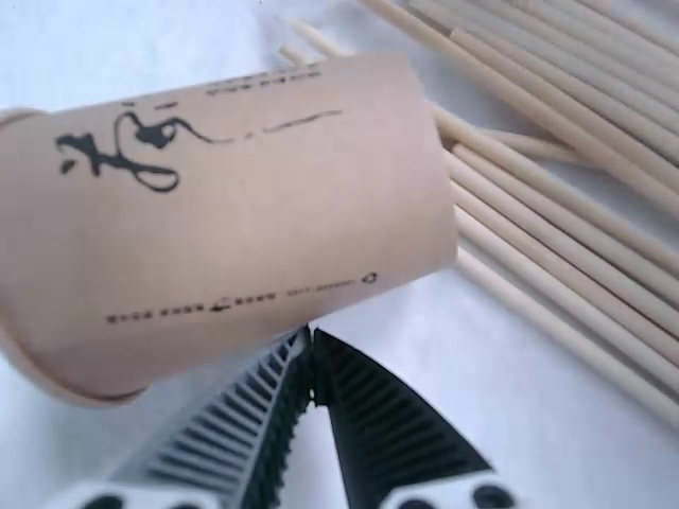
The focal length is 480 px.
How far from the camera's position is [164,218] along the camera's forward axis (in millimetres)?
83

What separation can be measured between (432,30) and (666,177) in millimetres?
74

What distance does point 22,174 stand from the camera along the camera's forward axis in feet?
0.275

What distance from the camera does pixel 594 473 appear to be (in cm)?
12.8

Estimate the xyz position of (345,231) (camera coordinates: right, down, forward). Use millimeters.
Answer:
(3, -3, 91)

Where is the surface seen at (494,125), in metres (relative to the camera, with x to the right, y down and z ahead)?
(0.049, -0.036, 0.142)

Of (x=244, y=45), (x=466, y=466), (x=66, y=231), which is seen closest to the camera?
(x=66, y=231)

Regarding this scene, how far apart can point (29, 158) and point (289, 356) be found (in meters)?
0.095

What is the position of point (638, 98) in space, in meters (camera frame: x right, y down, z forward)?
(0.083, -0.041, 0.129)

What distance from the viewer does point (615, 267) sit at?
12.8 cm

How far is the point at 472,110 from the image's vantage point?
14.3 cm

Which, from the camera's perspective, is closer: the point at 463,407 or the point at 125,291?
the point at 125,291

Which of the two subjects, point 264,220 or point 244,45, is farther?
point 244,45

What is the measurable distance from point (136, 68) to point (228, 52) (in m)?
0.032

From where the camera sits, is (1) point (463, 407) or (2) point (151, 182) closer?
(2) point (151, 182)

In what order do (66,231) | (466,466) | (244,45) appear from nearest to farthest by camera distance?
(66,231), (466,466), (244,45)

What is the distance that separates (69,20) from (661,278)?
0.658 ft

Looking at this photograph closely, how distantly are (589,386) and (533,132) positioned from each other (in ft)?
0.237

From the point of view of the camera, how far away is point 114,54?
162mm

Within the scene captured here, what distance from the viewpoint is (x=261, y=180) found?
0.280 feet

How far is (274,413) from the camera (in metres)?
0.135

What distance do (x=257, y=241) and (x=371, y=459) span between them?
67 mm

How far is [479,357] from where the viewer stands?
13.3cm
